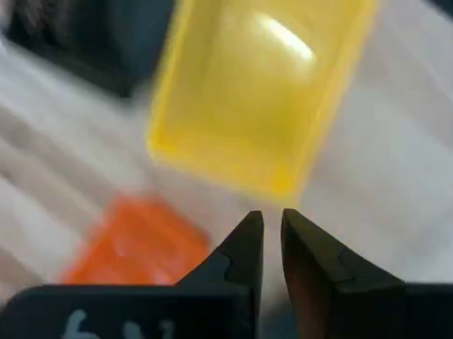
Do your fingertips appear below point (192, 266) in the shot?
no
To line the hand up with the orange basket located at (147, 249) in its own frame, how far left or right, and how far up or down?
left by 12.4cm; down by 15.7cm
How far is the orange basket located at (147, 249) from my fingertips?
29.0cm
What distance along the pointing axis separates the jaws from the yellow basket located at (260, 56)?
15.9cm
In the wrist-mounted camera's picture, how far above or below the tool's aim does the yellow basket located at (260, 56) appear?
up by 5.7cm
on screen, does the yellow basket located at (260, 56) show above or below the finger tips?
above
